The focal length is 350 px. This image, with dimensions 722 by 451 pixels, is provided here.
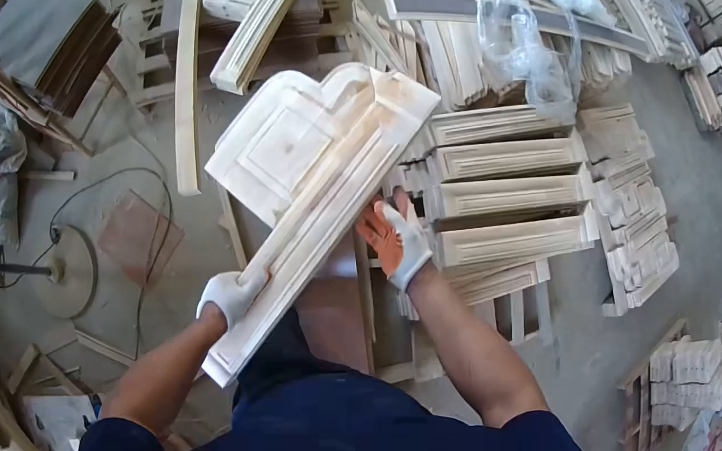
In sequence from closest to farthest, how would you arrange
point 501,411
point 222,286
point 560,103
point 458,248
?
point 501,411 → point 222,286 → point 458,248 → point 560,103

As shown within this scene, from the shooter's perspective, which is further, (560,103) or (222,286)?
(560,103)

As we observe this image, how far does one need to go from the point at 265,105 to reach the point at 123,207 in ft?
3.588

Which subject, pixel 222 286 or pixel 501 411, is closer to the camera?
pixel 501 411

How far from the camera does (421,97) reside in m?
0.546

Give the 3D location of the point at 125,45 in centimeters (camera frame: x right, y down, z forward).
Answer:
(-124.3, -92.2, 134.0)

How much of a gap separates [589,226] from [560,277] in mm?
751

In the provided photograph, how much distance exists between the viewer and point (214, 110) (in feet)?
4.478

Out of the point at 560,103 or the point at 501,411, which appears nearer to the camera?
the point at 501,411

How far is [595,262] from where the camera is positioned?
1.603m

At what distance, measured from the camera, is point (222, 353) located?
53.2 centimetres

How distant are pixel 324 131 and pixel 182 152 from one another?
0.540 metres

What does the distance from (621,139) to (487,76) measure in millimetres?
1041

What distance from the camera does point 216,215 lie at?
127.8cm

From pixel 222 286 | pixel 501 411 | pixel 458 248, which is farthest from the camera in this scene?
pixel 458 248

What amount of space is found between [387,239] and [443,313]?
0.153 m

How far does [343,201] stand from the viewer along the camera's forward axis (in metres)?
0.541

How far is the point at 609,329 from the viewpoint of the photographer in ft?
4.845

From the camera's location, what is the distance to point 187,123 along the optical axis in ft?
2.886

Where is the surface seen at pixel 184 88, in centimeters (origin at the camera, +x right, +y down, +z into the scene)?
(-52.5, -39.7, 87.9)

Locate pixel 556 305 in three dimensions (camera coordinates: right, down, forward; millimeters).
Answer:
(1015, 430, 1589)

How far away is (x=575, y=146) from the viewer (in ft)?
3.428

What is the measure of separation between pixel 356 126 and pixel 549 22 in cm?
113.2
